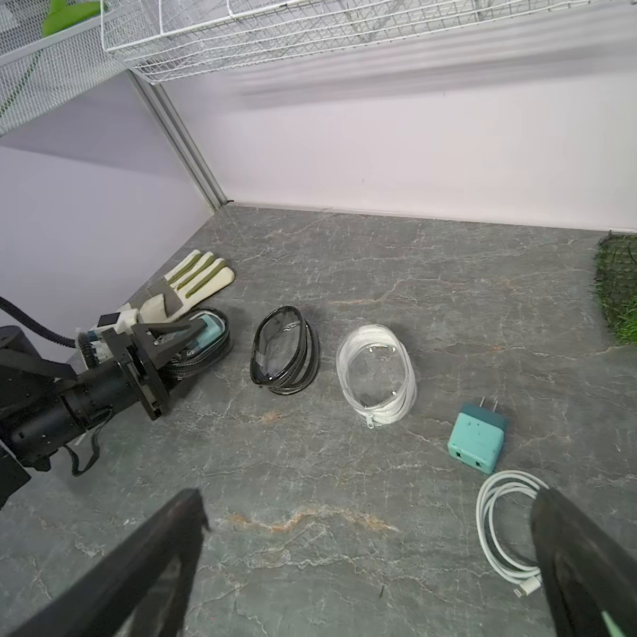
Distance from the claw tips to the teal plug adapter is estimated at 9.9 inches.
